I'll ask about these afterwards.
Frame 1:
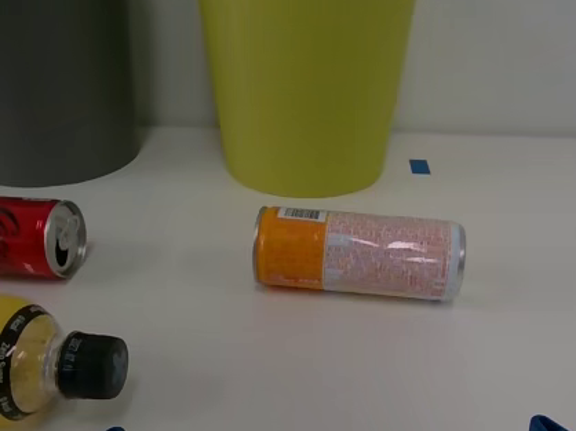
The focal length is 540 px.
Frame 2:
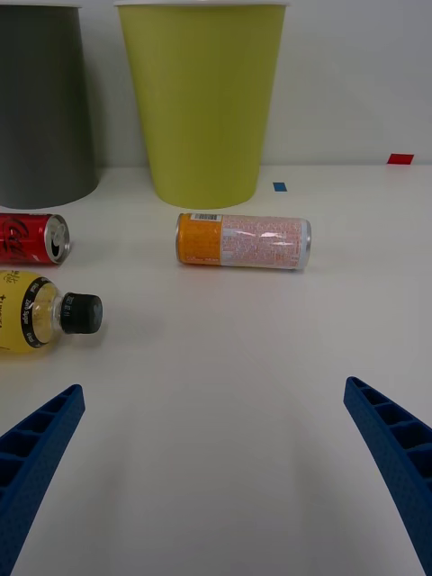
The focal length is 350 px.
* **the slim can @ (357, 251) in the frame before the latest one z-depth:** 337 mm
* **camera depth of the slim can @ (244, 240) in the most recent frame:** 346 mm
